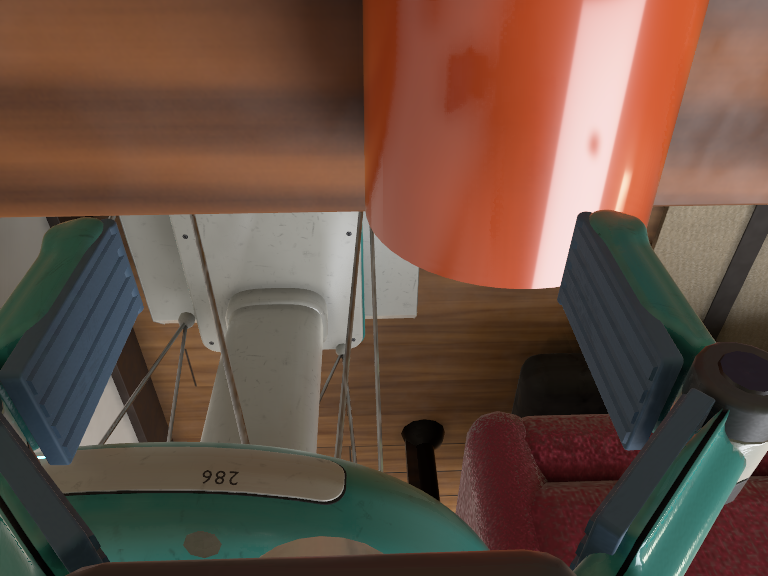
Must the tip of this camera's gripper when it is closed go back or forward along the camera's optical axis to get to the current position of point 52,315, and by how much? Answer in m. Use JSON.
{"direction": "back", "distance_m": 0.033}

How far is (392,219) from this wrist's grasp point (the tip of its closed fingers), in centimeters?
6.0

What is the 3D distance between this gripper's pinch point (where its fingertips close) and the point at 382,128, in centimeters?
6.0

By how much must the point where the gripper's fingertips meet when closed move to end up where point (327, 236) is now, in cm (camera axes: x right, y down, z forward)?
(-8.2, -7.5, 83.1)

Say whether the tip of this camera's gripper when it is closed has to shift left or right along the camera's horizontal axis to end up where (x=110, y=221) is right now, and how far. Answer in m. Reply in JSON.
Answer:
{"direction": "left", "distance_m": 0.049}

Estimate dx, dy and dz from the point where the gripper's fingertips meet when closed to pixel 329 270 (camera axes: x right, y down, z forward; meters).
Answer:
(-0.083, -0.022, 0.875)

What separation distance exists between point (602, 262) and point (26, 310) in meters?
0.10

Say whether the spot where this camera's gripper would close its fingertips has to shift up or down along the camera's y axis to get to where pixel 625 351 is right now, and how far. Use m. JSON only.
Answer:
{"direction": "down", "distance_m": 0.018}

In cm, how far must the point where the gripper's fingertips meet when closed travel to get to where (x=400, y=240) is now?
6.0

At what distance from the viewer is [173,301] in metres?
1.12

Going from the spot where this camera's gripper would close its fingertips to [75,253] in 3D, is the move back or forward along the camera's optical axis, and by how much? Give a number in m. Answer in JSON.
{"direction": "back", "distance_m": 0.020}

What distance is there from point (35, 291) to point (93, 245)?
1.6cm

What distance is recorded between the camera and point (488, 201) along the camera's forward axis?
0.17 metres

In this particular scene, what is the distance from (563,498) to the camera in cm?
94.0

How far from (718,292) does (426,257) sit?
1.35m

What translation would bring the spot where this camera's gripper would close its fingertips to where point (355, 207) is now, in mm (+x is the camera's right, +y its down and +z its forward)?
(-6, -30, 144)

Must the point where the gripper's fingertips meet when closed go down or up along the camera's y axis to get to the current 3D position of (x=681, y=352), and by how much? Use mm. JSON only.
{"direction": "down", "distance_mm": 17}

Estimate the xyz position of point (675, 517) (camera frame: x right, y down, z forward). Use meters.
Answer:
(0.039, 0.030, 0.081)

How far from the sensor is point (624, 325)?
10.7 cm

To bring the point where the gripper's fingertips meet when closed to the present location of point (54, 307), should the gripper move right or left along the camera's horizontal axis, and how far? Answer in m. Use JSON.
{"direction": "left", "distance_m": 0.049}
